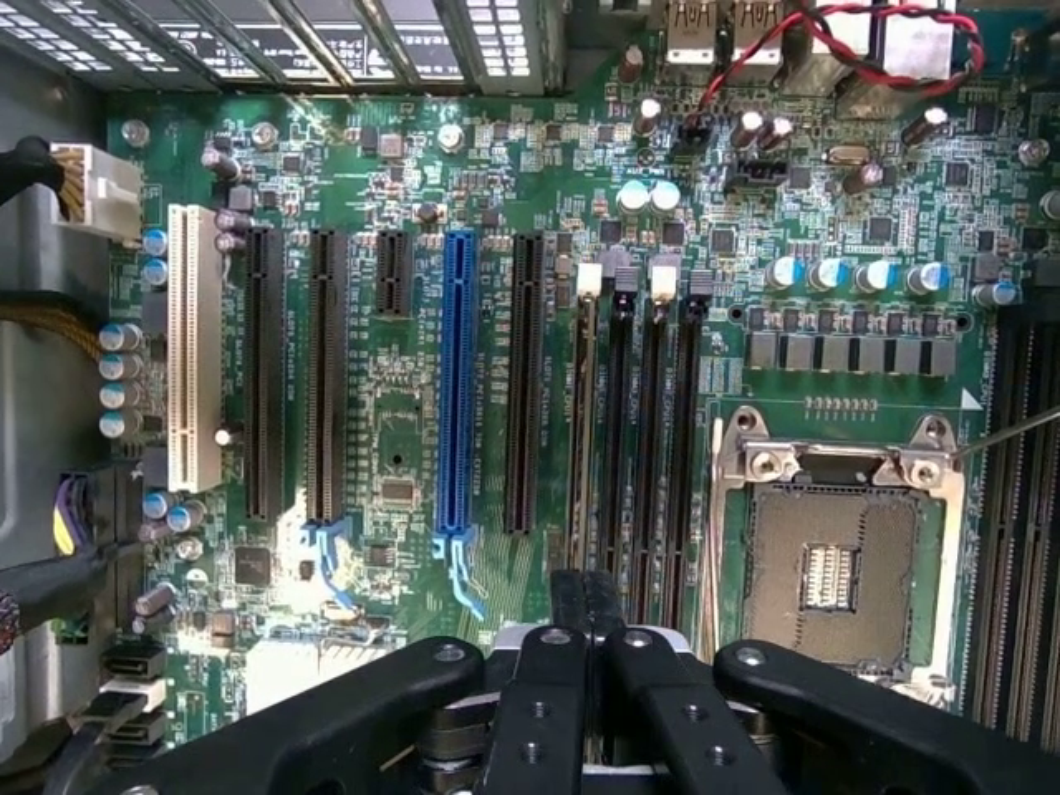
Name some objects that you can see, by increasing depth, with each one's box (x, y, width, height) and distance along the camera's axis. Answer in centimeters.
white power connector: [51, 144, 91, 101], 18.5 cm
black cable: [41, 722, 65, 73], 18.6 cm
green motherboard: [109, 63, 939, 681], 19.9 cm

